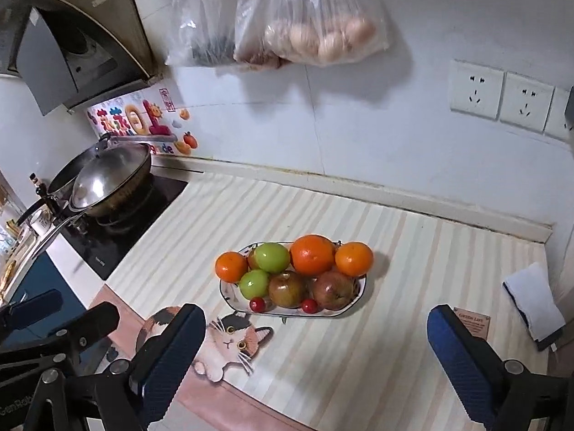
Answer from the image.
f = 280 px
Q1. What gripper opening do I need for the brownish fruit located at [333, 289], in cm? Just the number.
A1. 6.9

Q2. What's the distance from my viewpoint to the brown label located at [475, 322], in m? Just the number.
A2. 0.417

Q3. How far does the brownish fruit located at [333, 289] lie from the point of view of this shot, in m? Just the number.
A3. 0.441

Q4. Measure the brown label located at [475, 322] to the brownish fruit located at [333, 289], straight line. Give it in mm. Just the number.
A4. 262

